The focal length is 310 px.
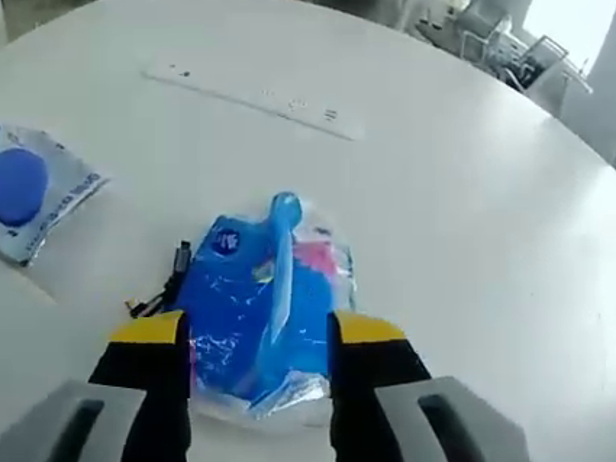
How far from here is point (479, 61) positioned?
6.028 feet

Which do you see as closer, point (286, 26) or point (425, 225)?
point (425, 225)

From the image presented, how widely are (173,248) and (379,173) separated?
8.31 inches

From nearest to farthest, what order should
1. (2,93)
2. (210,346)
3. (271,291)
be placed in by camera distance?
1. (210,346)
2. (271,291)
3. (2,93)

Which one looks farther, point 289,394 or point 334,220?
point 334,220

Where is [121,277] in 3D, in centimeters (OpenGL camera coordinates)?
(-12.6, -3.7, -18.2)

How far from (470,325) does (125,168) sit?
33.1 cm

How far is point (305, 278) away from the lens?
178 mm

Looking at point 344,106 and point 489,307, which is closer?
point 489,307

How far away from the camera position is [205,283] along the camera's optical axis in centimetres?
16.6

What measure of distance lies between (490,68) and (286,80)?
7.378 ft

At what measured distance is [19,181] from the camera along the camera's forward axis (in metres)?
0.176

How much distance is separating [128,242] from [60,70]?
13.70 inches

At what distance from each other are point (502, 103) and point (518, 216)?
0.414 m

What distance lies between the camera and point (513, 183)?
1.233ft

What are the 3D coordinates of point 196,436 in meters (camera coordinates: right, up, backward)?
(-0.057, -0.124, -0.142)

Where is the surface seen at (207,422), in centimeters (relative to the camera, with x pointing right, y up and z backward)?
(-5.2, -11.6, -14.9)

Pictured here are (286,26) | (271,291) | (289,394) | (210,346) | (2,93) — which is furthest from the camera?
(286,26)

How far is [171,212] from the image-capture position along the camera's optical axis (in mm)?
223

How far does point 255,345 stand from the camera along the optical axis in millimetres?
129

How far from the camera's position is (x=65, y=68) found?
29.9 cm

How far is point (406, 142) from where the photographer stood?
0.355m

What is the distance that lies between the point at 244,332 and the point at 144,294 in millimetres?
90
